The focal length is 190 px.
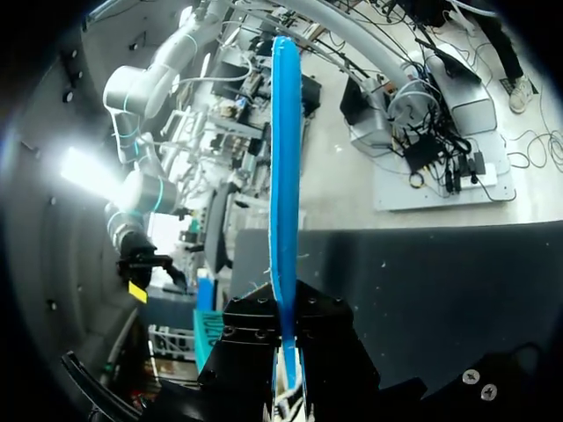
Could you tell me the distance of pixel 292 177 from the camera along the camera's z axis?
6.5 cm

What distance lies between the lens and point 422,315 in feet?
0.423

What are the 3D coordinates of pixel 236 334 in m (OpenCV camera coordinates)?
(-0.022, 0.052, 0.067)

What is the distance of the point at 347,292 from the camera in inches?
8.94

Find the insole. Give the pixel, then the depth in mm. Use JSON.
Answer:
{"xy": [283, 176], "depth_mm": 65}

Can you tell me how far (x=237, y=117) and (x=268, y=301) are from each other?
2.503 m

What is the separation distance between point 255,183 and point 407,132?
2717 mm

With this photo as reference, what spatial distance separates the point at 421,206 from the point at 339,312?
870mm

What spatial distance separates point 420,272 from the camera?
0.147m

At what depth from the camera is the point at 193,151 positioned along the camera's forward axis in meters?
1.662

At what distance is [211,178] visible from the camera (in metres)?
3.908

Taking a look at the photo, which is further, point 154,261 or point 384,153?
point 384,153

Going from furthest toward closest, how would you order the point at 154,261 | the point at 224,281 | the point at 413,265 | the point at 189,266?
the point at 189,266 → the point at 224,281 → the point at 154,261 → the point at 413,265

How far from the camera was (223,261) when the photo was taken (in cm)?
132.6

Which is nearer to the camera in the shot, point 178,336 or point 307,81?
point 307,81

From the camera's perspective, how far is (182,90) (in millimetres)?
3653

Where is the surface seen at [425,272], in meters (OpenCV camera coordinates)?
(0.140, 0.058, 0.142)

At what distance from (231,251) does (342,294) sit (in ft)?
4.074
